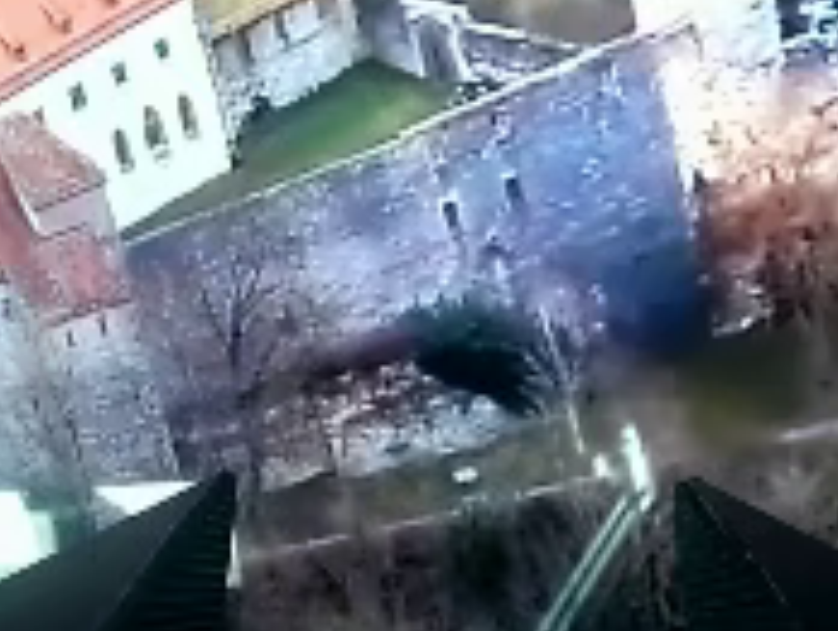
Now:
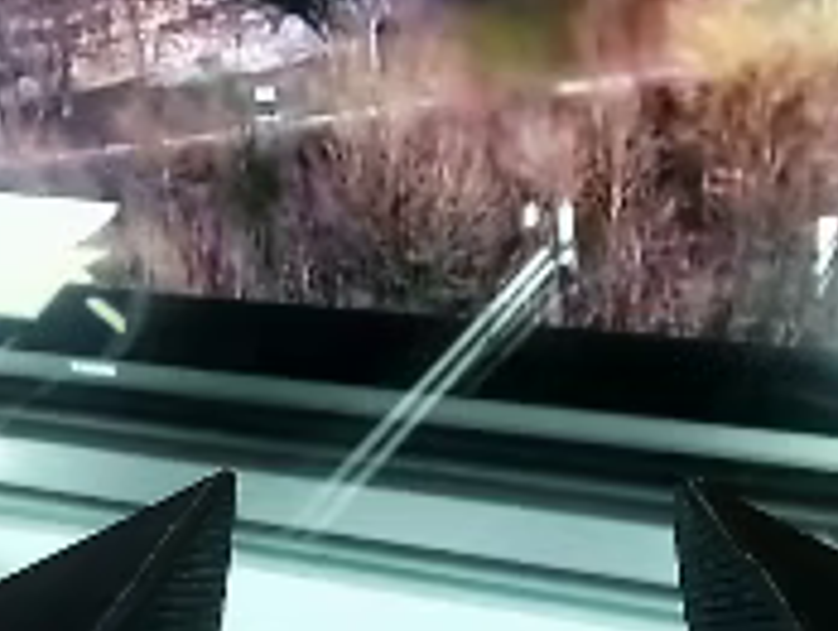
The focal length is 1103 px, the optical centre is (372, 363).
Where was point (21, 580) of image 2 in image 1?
on the gripper
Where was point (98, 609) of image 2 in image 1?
on the gripper
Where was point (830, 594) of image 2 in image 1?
on the gripper
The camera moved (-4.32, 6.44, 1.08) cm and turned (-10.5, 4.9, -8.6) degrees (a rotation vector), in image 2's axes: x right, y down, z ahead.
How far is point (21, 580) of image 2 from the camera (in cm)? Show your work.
Match in image 1: it moves with the camera, so can't triangulate
Depth by eye ≈ 13.1 cm
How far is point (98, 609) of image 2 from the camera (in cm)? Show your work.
Match in image 1: it moves with the camera, so can't triangulate
Depth by eye ≈ 12.9 cm
